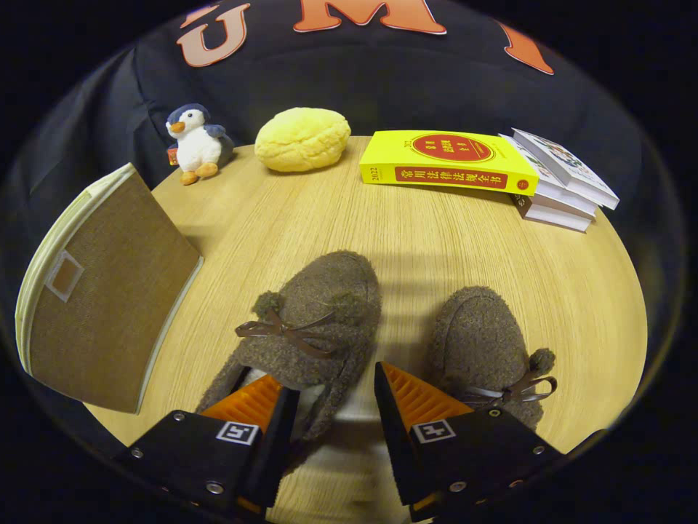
(1) How far back is pixel [249, 121] relative to pixel [200, 311], as seen by the camera?
Solution: approximately 331mm
(2) Tell me which of pixel [497, 282] and pixel [415, 372] is more distant from the lens.
Solution: pixel [497, 282]
(3) Of pixel [251, 188] and pixel [424, 156], which one is farther from the camera?
Solution: pixel [251, 188]
(4) Pixel [515, 193] is how far from the camera?
Solution: approximately 274mm
(5) Estimate, in the real 3D scene, the distance from pixel [251, 188] to pixel [424, 156].
Solution: approximately 292mm
(6) Could you tell me how far apart pixel [497, 282] and pixel [415, 372] really are?
Solution: approximately 145mm
